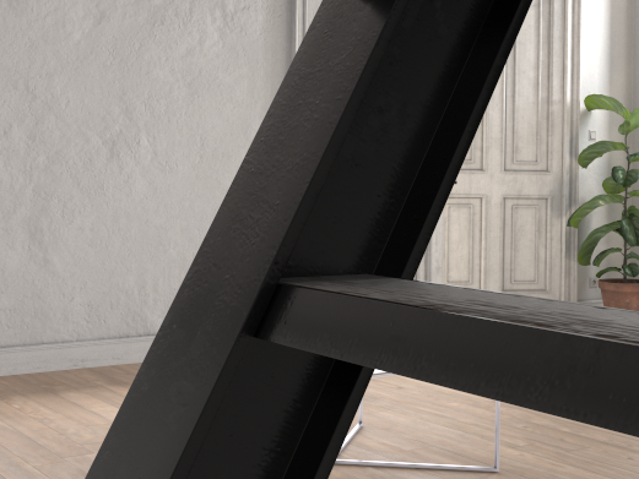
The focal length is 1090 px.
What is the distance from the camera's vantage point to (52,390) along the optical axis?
5258mm

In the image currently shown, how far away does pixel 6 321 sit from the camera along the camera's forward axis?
564 centimetres

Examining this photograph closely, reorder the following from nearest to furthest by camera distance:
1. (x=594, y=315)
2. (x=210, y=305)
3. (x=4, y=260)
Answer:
(x=594, y=315) < (x=210, y=305) < (x=4, y=260)

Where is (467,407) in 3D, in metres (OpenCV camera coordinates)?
(0.66, 0.74, 4.85)

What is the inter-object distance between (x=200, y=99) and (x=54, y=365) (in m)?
1.61

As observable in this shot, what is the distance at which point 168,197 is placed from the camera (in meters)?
6.06

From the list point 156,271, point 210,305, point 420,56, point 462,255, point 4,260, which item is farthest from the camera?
point 462,255

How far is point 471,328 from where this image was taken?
0.40 meters

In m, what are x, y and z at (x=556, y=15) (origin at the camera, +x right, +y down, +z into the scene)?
(1.69, -1.60, 7.59)

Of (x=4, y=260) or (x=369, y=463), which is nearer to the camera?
(x=369, y=463)

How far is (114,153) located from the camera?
5880 mm

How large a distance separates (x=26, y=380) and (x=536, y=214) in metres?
3.76

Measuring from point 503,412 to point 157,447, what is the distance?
437 centimetres

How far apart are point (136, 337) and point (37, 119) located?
127 centimetres

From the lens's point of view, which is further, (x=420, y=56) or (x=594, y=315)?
(x=420, y=56)

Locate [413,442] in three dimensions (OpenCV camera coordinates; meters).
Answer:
(0.36, 0.78, 4.21)

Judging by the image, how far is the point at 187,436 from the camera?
0.50m

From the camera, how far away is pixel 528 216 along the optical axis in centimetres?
767

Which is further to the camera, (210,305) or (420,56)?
(420,56)

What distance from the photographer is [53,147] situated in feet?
18.7

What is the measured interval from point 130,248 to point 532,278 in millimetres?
3076

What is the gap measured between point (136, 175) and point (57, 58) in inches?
29.2

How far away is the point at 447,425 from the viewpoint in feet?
14.7
